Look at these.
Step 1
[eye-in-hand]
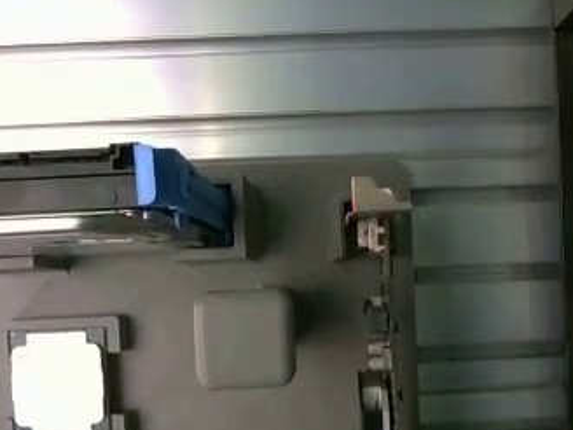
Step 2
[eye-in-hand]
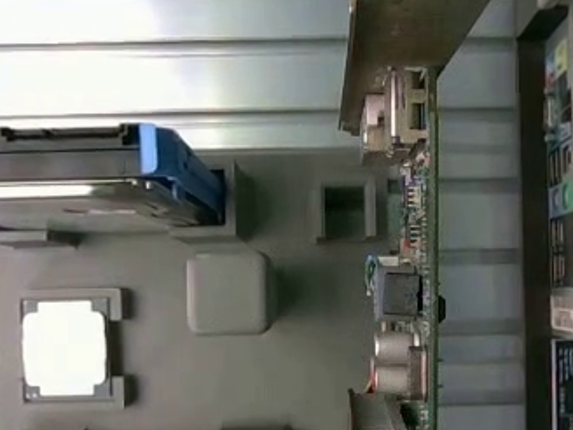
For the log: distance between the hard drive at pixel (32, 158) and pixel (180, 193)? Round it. ~5 centimetres
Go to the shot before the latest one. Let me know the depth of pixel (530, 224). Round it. ~34 centimetres
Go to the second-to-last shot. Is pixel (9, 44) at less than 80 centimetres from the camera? yes
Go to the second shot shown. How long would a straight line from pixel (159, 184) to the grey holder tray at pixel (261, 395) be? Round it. ~17 centimetres
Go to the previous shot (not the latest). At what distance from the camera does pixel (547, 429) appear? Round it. ~33 centimetres
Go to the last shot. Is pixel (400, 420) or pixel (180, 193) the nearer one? pixel (400, 420)
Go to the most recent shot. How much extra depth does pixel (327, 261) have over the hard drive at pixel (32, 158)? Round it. ~14 centimetres
